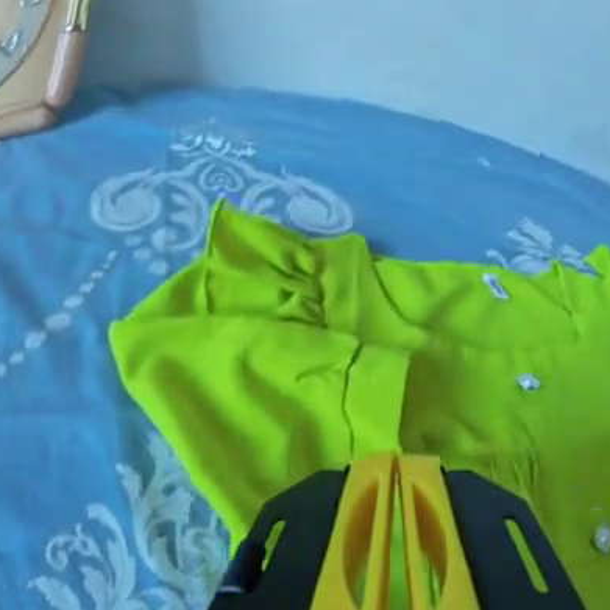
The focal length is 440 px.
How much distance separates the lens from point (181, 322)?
0.295 m

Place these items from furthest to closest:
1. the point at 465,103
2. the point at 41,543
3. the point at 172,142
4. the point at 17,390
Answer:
the point at 465,103 > the point at 172,142 > the point at 17,390 > the point at 41,543

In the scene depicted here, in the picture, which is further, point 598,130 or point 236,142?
point 598,130

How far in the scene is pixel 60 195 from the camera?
426 mm

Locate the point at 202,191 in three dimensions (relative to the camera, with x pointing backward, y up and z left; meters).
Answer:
(-0.454, 0.118, 0.104)

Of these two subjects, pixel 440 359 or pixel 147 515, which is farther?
pixel 440 359

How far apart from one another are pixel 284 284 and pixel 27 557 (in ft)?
0.781

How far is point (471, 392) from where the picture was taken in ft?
1.023

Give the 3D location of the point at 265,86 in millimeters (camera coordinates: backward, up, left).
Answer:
(-697, 354, 72)

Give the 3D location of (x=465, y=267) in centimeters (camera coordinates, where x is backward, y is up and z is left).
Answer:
(-42.7, 4.3, -15.6)

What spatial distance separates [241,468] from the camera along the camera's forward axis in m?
0.219

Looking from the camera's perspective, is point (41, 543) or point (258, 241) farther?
point (258, 241)

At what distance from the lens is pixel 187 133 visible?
54.2 cm

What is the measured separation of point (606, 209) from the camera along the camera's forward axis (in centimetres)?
72.1

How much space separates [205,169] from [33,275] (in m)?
0.215

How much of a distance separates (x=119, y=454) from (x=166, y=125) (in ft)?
1.472

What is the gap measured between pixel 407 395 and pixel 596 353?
0.768 ft

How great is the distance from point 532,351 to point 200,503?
30.5cm

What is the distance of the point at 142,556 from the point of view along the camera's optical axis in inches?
7.79

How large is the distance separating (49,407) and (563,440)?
14.64 inches

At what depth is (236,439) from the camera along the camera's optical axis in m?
0.233

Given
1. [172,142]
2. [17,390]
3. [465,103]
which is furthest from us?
[465,103]

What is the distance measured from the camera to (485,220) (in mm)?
528
